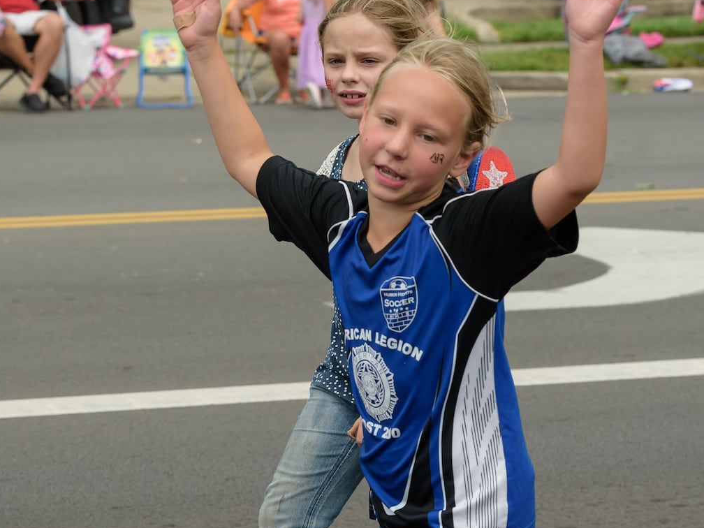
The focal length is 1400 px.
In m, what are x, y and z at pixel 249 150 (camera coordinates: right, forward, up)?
(-0.21, 2.89, 0.23)

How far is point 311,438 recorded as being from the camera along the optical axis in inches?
121

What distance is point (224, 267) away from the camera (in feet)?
25.3

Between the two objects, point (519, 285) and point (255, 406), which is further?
point (519, 285)

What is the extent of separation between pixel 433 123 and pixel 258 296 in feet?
15.5

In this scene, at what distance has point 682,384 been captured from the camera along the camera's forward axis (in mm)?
5815

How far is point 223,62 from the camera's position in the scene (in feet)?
9.32

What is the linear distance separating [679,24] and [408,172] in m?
14.7

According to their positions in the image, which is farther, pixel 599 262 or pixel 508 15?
pixel 508 15

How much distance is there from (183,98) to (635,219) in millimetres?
6530

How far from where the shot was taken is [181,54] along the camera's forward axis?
553 inches

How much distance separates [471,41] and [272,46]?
1114 centimetres

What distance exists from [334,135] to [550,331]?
18.0 feet

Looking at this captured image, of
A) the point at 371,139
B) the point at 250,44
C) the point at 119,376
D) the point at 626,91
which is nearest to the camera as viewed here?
the point at 371,139

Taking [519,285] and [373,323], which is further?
[519,285]

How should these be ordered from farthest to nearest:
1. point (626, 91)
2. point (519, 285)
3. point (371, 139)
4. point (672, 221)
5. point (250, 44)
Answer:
1. point (250, 44)
2. point (626, 91)
3. point (672, 221)
4. point (519, 285)
5. point (371, 139)

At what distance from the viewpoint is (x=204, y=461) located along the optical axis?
5.06m

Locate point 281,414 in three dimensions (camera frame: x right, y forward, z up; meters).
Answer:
(-0.27, 5.51, -0.59)

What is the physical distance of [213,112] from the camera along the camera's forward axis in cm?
287

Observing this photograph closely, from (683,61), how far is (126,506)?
11498mm

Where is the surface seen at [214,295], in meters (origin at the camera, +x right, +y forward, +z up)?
(-0.70, 7.18, -0.16)

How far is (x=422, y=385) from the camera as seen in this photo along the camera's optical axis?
101 inches

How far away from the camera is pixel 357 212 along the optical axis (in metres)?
2.69
